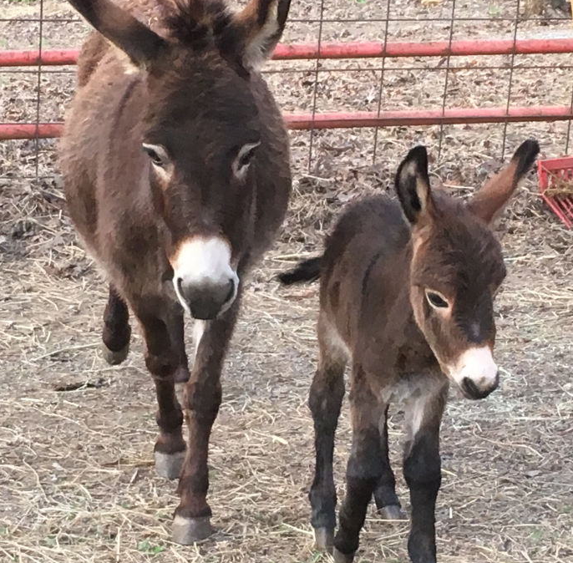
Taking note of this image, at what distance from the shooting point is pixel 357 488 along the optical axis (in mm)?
3372

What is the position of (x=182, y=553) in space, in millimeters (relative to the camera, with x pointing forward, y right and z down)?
(3631, -338, 882)

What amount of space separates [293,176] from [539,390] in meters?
2.84

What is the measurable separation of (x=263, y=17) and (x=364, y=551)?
5.75ft

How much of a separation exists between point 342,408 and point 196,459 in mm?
1356

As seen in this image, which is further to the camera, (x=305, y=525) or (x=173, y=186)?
(x=305, y=525)

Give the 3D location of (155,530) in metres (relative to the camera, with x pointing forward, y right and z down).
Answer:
(3.78, -0.44, 0.84)

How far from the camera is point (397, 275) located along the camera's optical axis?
3.38m

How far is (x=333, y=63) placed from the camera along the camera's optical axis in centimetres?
1045

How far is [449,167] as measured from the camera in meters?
7.51

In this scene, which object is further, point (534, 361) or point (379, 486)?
point (534, 361)

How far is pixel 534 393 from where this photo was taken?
4.94 meters

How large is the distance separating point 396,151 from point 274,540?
460 centimetres

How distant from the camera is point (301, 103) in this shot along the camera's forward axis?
878cm

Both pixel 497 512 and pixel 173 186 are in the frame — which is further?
pixel 497 512

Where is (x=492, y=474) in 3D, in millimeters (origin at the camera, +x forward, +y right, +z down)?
(4217, 773, 723)

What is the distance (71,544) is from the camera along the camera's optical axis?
12.0ft

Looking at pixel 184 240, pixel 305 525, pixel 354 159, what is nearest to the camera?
pixel 184 240

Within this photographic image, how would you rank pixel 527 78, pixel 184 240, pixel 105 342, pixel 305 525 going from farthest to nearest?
pixel 527 78 > pixel 105 342 > pixel 305 525 > pixel 184 240

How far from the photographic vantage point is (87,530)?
375 centimetres

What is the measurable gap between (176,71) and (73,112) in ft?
4.57

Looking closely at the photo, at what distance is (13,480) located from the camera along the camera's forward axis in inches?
160

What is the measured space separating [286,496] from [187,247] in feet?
4.16
